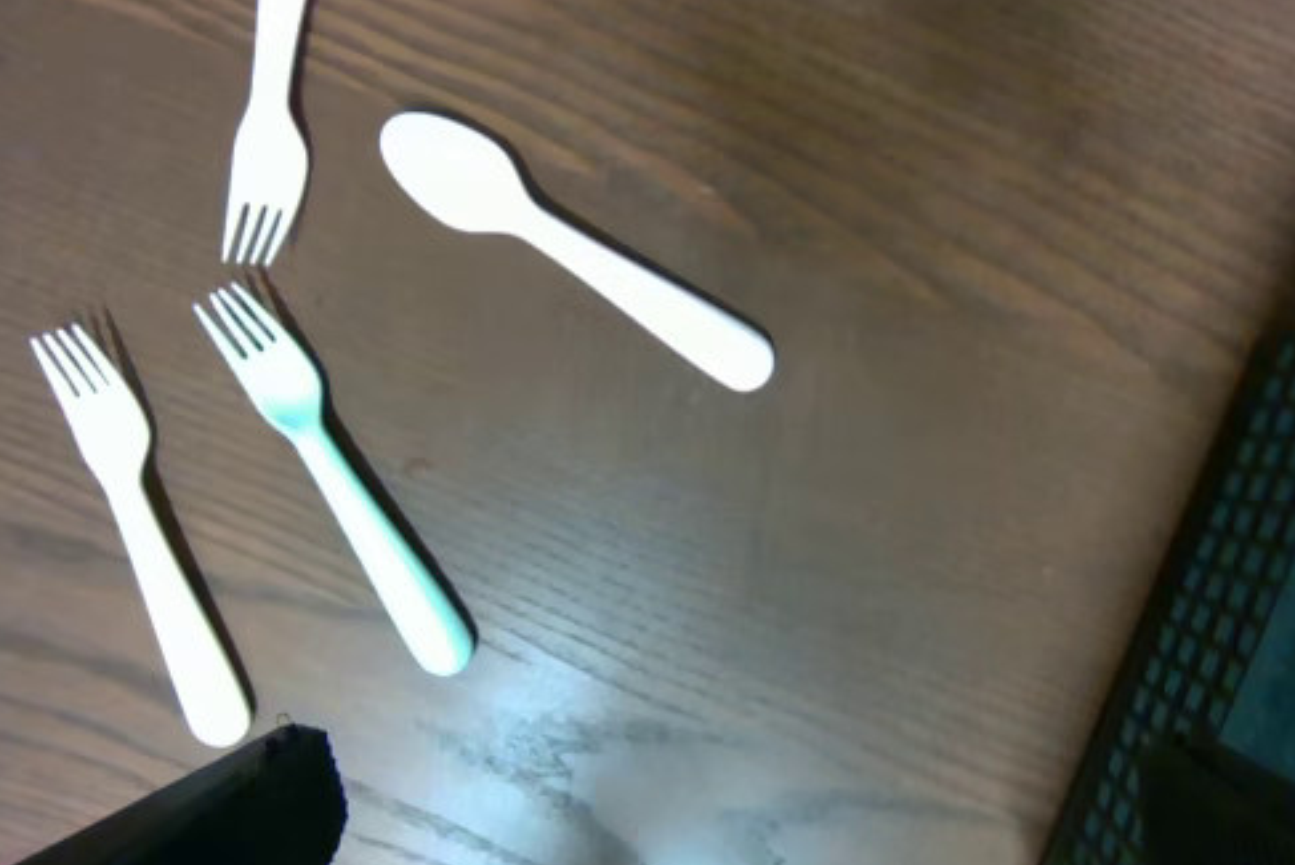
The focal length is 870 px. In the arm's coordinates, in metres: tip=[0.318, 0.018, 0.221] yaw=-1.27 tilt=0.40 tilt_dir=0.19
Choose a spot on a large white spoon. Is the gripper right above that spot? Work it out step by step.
Large white spoon: pixel (453, 171)
Where the gripper would land: (695, 525)
Error right in the picture: about -0.088 m
Error up in the picture: about 0.128 m
Picture right, in the arm's axes = (cos(yaw), sin(yaw)) = (cos(-1.27), sin(-1.27)) = (0.296, -0.955)
Picture up, in the arm's axes = (-sin(yaw), cos(yaw)) = (0.955, 0.296)
Move = error right * picture right + error up * picture up = -0.088 * (0.296, -0.955) + 0.128 * (0.955, 0.296) = (0.096, 0.122) m
Target = tip + move = (0.318, 0.018) + (0.096, 0.122) = (0.414, 0.140) m
Length of the move = sqrt(0.096^2 + 0.122^2) = 0.155 m
Lined up (within 0.02 m)? 0.155 >= 0.02, so no
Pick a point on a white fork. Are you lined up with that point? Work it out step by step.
White fork: pixel (277, 373)
Where the gripper would land: (695, 525)
Error right in the picture: about -0.153 m
Error up in the picture: about 0.055 m
Picture right, in the arm's axes = (cos(yaw), sin(yaw)) = (cos(-1.27), sin(-1.27)) = (0.296, -0.955)
Picture up, in the arm's axes = (-sin(yaw), cos(yaw)) = (0.955, 0.296)
Move = error right * picture right + error up * picture up = -0.153 * (0.296, -0.955) + 0.055 * (0.955, 0.296) = (0.007, 0.162) m
Target = tip + move = (0.318, 0.018) + (0.007, 0.162) = (0.325, 0.180) m
Length of the move = sqrt(0.007^2 + 0.162^2) = 0.162 m
Lined up (within 0.02 m)? 0.162 >= 0.02, so no
